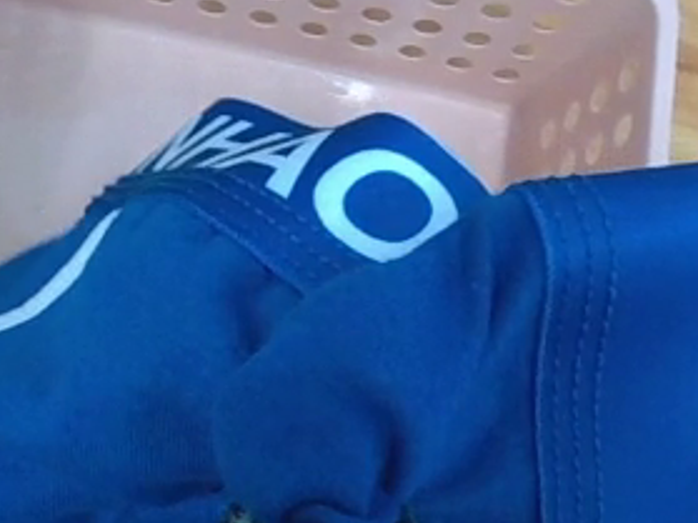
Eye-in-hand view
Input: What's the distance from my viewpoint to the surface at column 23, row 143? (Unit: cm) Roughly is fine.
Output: Roughly 31 centimetres from the viewpoint.
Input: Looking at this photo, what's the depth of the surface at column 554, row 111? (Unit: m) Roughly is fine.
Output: Estimated at 0.32 metres.
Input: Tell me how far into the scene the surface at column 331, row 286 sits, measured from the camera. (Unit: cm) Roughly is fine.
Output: It's about 13 centimetres away.
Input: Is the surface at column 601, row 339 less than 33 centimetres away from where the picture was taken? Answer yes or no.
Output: Yes.
